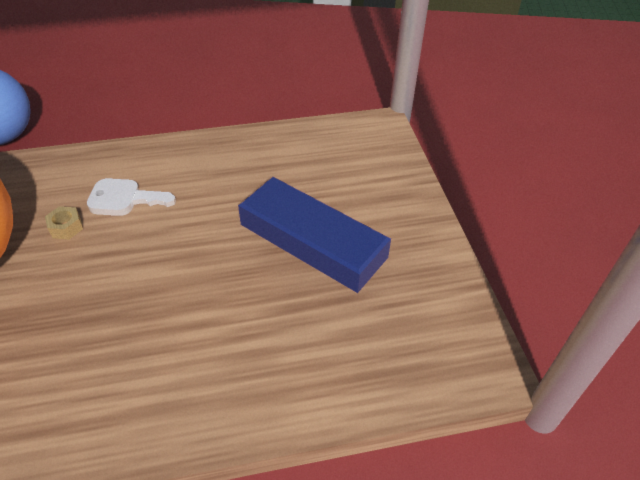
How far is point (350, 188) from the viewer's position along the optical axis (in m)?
0.27

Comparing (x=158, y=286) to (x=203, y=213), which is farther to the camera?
(x=203, y=213)

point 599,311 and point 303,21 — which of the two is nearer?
point 599,311

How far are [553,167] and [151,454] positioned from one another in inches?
9.17

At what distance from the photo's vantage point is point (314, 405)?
19.5 cm

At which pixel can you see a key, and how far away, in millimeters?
[123,197], 256 millimeters

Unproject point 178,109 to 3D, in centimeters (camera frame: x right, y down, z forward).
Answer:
(-8.0, -7.4, 32.4)

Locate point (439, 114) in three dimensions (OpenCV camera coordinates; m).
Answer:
(0.068, -0.071, 0.323)

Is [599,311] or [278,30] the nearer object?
[599,311]

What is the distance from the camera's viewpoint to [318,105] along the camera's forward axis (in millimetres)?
328

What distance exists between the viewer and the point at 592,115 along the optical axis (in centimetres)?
32.4

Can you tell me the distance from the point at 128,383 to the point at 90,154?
131 mm

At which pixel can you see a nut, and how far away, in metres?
(63, 217), 0.248 metres

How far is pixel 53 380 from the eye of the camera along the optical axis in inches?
7.88

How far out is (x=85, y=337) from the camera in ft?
0.69

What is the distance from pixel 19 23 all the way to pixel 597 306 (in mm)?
399

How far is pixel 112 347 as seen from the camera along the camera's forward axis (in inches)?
8.23

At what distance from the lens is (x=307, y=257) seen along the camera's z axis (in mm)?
231

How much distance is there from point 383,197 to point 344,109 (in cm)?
8.5
